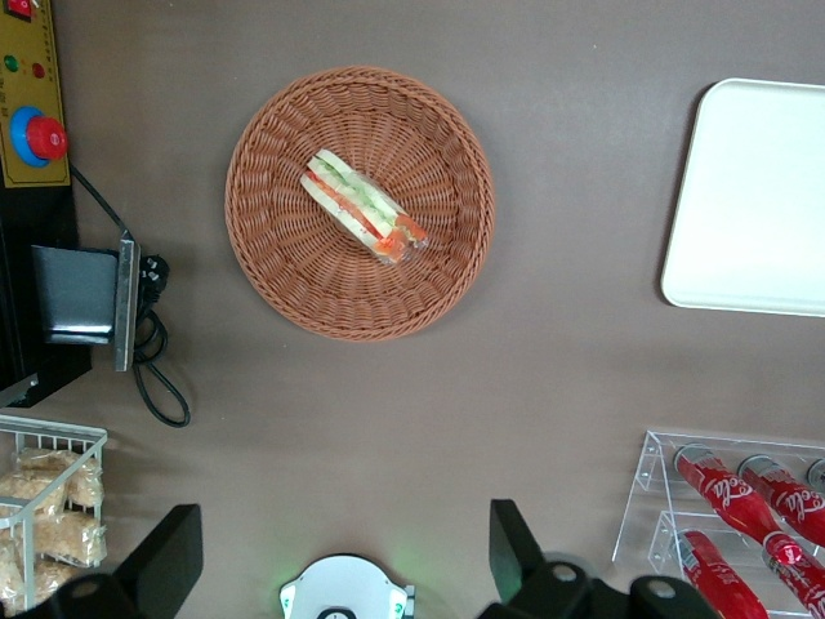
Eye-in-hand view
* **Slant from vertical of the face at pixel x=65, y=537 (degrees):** 80
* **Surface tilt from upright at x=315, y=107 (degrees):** 37
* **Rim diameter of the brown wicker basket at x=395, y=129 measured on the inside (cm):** 27.4
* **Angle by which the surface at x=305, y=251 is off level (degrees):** 3
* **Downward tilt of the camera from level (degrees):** 75
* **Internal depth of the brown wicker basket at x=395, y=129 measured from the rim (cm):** 4.2
